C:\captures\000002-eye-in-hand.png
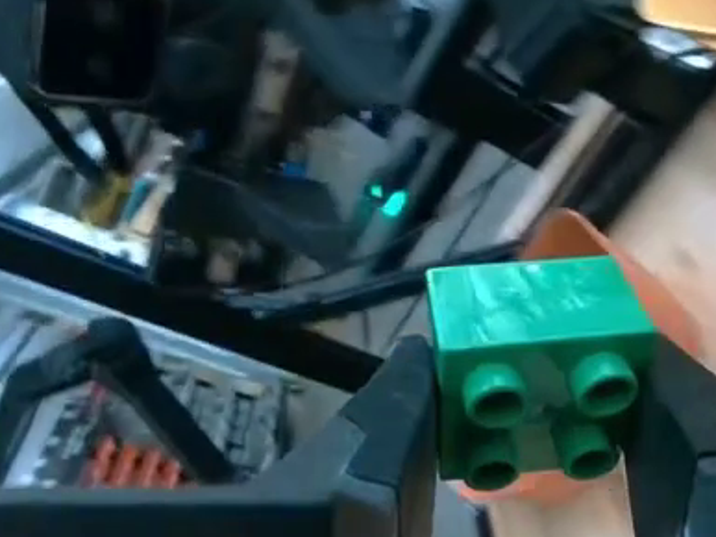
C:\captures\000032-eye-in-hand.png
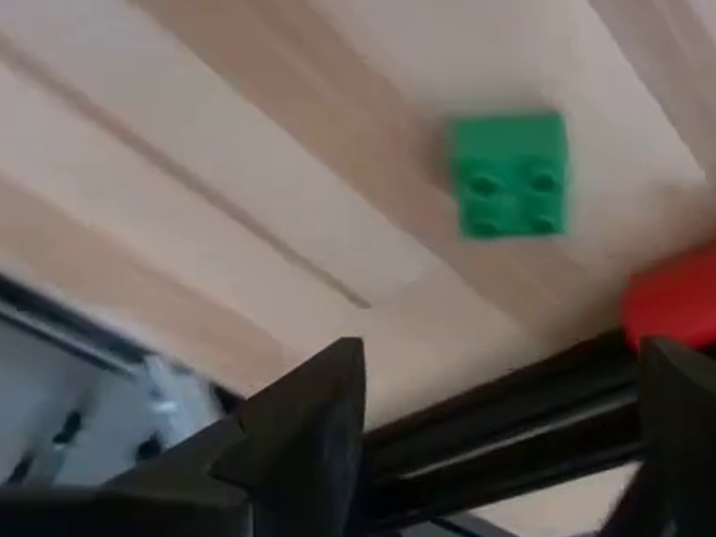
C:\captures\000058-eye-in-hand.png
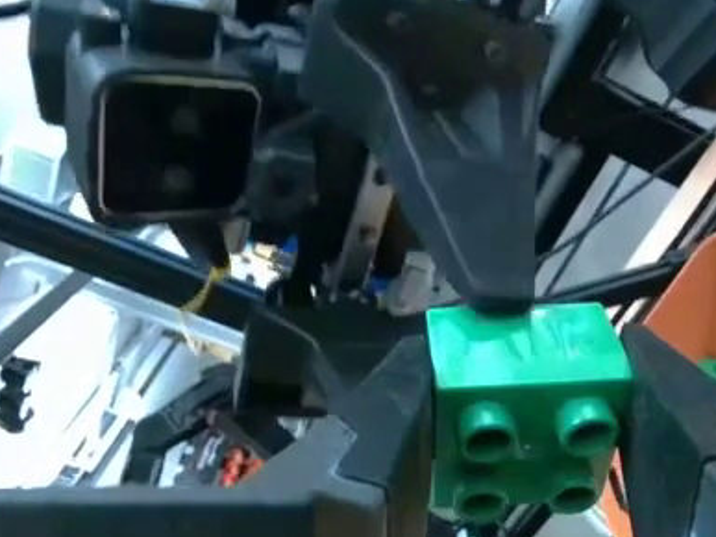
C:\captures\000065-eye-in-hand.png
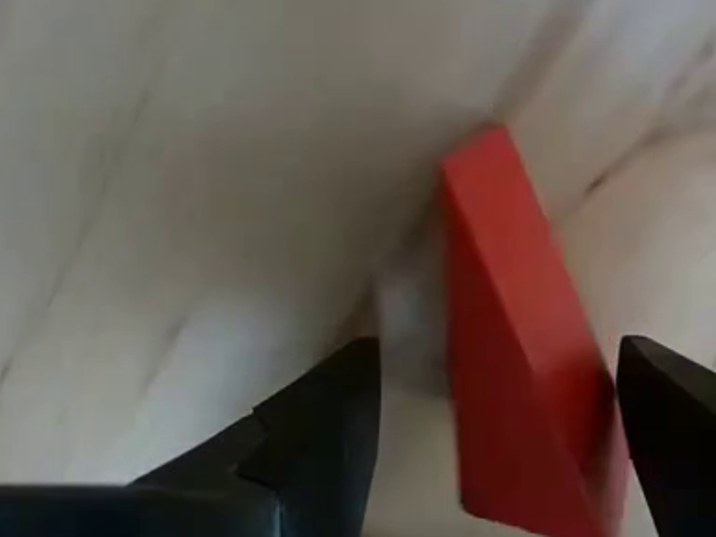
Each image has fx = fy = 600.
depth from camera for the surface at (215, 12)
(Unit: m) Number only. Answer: 0.094
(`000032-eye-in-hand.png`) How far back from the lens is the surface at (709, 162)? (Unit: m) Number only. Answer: 0.171
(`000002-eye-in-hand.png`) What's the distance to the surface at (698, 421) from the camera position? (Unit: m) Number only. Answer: 0.067
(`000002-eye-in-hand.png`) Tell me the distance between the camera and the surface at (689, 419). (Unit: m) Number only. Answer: 0.067
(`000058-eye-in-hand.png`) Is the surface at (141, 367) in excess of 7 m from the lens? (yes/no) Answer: no
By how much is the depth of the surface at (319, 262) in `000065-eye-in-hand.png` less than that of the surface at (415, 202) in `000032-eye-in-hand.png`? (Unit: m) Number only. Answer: 0.091
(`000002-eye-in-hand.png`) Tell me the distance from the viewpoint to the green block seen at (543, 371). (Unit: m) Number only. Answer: 0.085
